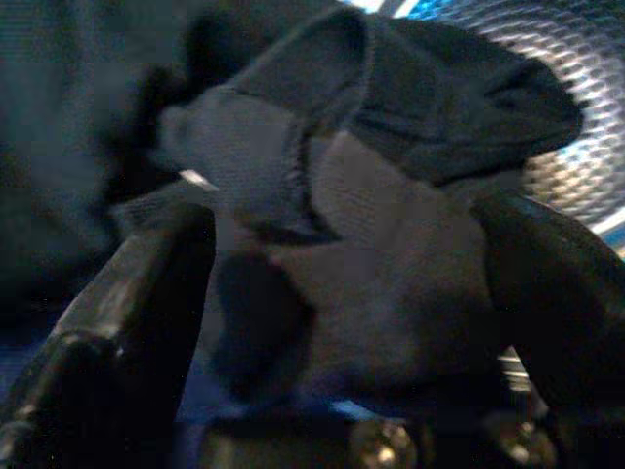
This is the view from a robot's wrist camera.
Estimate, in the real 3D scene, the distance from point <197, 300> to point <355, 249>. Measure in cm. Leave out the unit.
3.9
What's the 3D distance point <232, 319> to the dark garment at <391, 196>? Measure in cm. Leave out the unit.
5.2
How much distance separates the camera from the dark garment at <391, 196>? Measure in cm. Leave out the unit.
9.7
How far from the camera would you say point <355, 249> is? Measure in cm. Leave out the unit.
9.7
